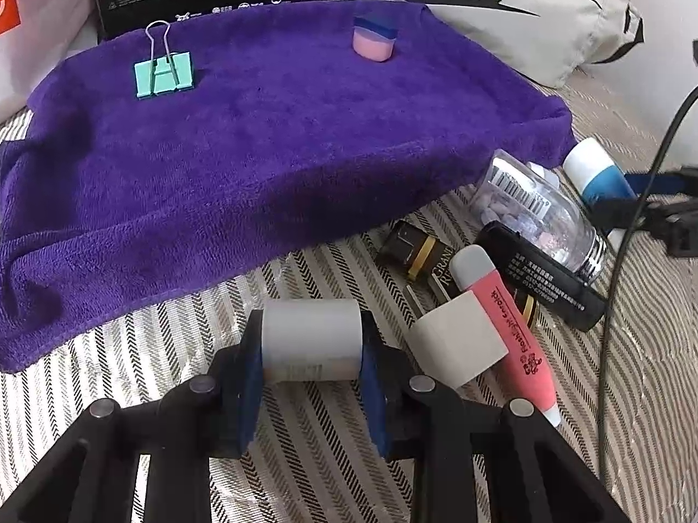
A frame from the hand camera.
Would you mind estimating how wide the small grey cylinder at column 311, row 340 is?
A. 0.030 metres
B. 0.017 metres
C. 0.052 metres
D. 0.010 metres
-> A
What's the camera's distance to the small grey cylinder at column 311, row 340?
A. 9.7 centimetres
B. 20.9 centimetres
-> A
